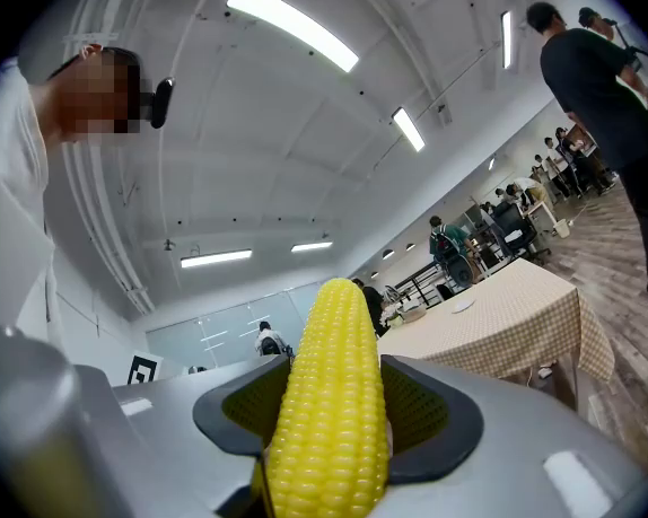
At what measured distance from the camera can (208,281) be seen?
338.2 cm

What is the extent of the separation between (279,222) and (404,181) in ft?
11.00

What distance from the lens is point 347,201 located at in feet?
15.29

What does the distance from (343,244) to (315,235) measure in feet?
3.52

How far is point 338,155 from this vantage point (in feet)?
10.47

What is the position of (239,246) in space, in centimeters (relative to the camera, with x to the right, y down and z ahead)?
(-197.8, -30.5, 382.0)

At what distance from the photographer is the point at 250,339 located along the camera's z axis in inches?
124.83

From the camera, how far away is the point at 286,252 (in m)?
5.02

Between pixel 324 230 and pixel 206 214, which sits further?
pixel 324 230

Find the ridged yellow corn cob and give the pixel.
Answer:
[327,430]

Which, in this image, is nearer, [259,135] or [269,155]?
[259,135]

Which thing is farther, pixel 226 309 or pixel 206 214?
pixel 226 309

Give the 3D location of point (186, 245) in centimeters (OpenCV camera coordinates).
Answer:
(-265.5, -29.2, 283.8)

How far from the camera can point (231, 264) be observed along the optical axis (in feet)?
12.81

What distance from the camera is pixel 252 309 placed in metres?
3.58

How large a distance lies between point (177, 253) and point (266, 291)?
2131 millimetres

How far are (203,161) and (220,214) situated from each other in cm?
111.2

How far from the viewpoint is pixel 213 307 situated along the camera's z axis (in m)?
3.16
